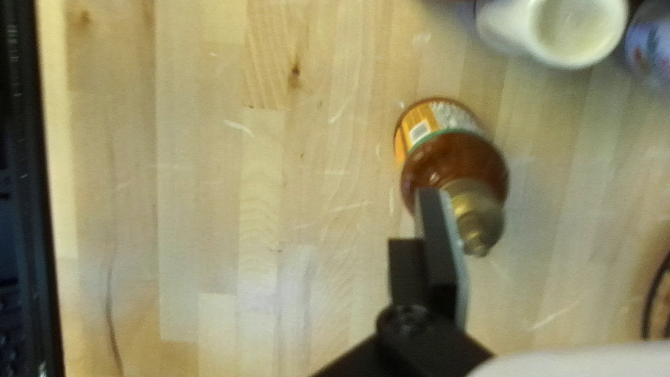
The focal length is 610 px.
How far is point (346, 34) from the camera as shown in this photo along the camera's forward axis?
39.2cm

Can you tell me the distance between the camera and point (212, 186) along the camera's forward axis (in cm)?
42.8

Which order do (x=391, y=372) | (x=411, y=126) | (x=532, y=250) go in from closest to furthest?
1. (x=391, y=372)
2. (x=411, y=126)
3. (x=532, y=250)

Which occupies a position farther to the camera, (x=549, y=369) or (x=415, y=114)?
(x=415, y=114)

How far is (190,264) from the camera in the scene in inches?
17.59

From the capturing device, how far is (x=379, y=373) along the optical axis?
0.101 meters

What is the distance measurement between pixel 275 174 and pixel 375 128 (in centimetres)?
7.6

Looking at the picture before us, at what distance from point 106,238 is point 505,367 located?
40.9 centimetres

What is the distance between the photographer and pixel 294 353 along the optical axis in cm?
46.7

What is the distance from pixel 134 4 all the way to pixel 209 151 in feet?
0.334

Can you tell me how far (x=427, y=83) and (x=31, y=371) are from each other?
0.370 metres

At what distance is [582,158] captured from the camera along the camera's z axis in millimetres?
410

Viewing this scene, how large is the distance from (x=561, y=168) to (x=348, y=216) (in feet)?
0.498

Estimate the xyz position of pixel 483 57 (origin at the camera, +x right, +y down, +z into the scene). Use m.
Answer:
(0.097, -0.085, 0.393)

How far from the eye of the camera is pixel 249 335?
46.4 centimetres

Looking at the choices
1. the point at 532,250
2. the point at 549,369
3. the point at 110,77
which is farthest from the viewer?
the point at 532,250

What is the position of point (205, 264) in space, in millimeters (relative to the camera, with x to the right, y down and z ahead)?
(-93, 55, 446)

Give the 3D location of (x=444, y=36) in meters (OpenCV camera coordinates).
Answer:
(0.070, -0.098, 0.389)

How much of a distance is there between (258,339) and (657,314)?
29.3 centimetres

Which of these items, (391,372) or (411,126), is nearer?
(391,372)

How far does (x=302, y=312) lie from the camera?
45.6cm

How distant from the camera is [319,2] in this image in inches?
15.22

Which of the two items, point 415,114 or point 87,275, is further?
point 87,275
